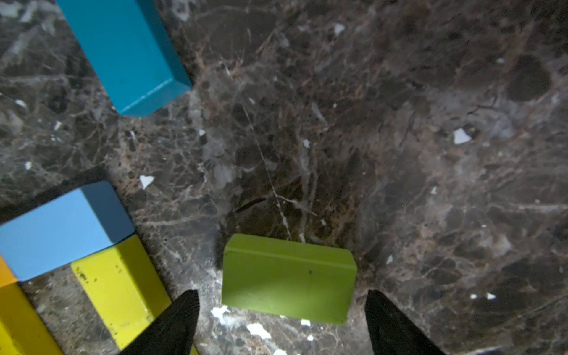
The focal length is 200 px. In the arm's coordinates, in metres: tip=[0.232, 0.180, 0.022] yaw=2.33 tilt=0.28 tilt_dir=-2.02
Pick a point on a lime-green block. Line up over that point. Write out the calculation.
Lime-green block: at (288, 277)
Spot straight below the gripper: (282, 296)
Gap right in the picture ≈ 0.003 m
Gap up in the picture ≈ 0.012 m
Picture right, in the arm's axes = (cos(yaw), sin(yaw)) = (cos(2.33), sin(2.33)) = (-0.688, 0.725)
Picture up, in the arm's axes = (-sin(yaw), cos(yaw)) = (-0.725, -0.688)
Move = gap right · picture right + gap up · picture up = 0.003 · (-0.688, 0.725) + 0.012 · (-0.725, -0.688) = (-0.011, -0.006) m
New position = tip + move = (0.232, 0.180) + (-0.011, -0.006) = (0.221, 0.174) m
Distance to move = √((-0.011)² + (-0.006)²) = 0.013 m
Lined up before the move (within 0.02 m)? 0.013 < 0.02, so yes
